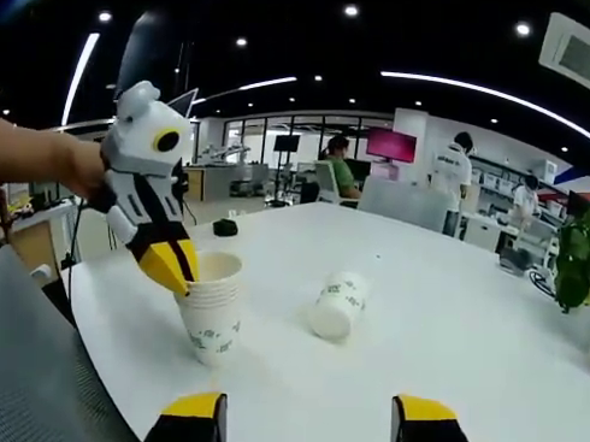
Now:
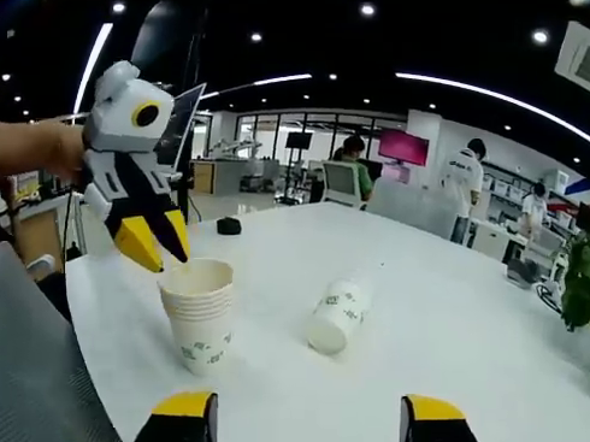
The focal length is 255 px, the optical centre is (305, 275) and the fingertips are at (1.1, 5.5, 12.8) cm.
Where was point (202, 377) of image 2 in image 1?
[212, 368]
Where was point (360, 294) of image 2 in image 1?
[361, 282]
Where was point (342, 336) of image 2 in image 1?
[346, 322]
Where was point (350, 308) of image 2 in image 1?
[351, 295]
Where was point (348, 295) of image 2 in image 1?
[349, 283]
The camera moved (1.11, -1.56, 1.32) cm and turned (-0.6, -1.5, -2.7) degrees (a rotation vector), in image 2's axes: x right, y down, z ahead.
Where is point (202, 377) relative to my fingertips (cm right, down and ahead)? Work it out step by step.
Match in image 1: (212, 368)
Lens distortion: too large to triangulate
Depth by eye ≈ 24.4 cm
Right of the camera ≈ -11.2 cm
Down from the camera ≈ 11.1 cm
From the fingertips = (right, down, depth) - fingertips = (-11.2, 11.1, 24.4) - (1.1, 5.5, 12.8) = (-12.3, 5.6, 11.6) cm
Between the fingers? no
